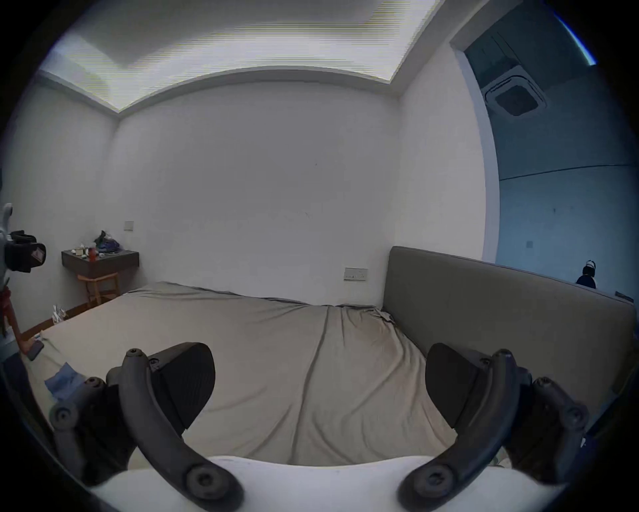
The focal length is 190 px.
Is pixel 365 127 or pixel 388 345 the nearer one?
pixel 388 345

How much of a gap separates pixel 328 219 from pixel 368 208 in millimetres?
313

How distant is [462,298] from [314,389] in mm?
655

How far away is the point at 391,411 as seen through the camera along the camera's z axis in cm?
45.9

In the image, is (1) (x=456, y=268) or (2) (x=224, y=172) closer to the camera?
(1) (x=456, y=268)

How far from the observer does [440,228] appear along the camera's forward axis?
34.38 inches

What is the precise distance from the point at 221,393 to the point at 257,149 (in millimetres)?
1502

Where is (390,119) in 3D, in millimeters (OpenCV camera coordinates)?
(595, -1143, 1245)

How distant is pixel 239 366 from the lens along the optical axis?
62.5 cm

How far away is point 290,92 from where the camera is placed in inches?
46.78

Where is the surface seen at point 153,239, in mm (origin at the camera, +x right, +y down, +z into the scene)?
(-1523, -158, 1296)

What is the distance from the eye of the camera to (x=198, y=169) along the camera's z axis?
1.246m

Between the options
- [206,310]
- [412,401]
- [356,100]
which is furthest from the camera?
[356,100]

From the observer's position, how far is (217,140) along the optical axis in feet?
4.012

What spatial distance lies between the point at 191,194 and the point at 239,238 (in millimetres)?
583

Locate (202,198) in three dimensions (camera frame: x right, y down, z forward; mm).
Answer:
(-927, -458, 1283)

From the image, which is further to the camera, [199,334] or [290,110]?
[290,110]

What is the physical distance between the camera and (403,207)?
1.295 meters

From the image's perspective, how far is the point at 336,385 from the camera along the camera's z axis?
59.3 centimetres

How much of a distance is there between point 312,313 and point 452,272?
0.886m

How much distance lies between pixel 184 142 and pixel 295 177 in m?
1.117

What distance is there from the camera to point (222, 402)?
43.1 cm

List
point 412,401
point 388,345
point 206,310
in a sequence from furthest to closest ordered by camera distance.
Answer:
point 206,310, point 388,345, point 412,401
